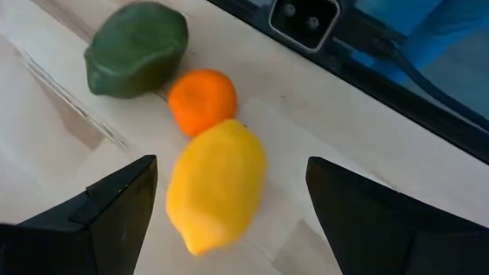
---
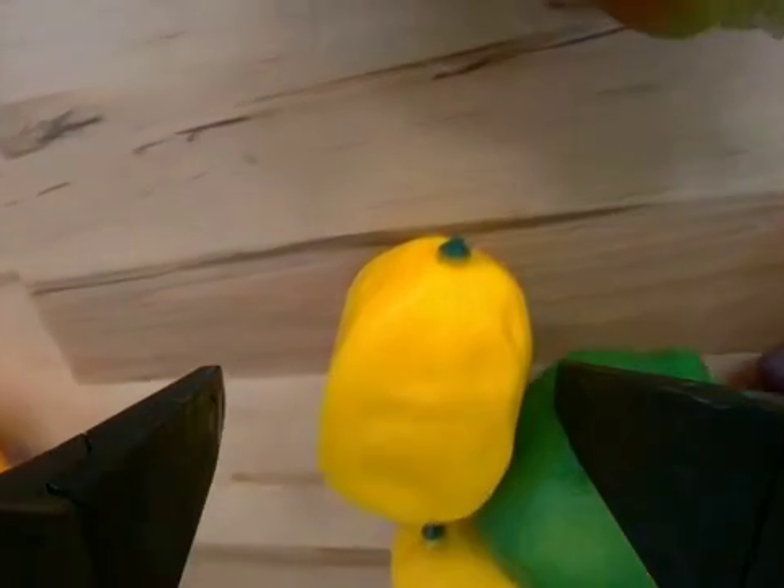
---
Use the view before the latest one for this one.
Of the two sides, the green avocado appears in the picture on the left.
